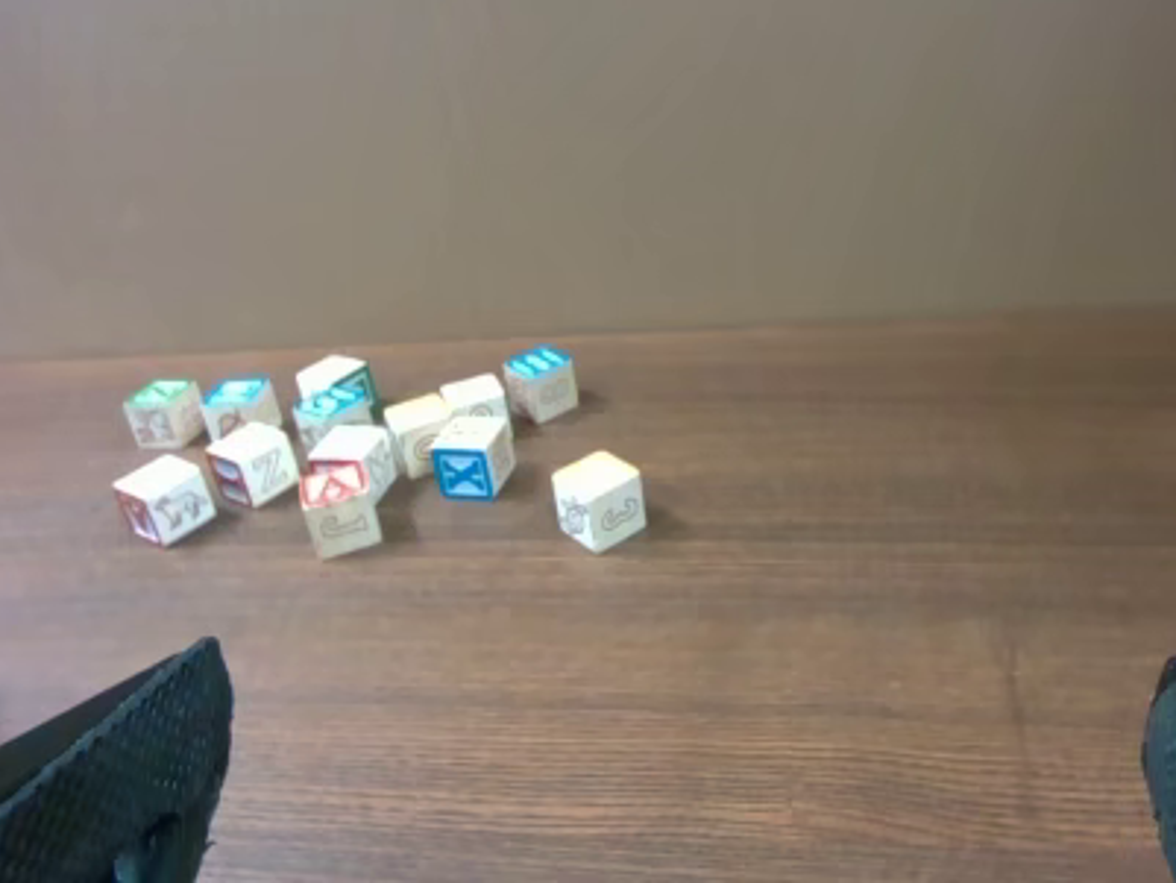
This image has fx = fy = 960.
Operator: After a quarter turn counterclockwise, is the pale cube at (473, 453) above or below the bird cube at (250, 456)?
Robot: above
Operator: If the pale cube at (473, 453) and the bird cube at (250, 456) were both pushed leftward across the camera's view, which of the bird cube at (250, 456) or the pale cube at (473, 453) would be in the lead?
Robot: the bird cube
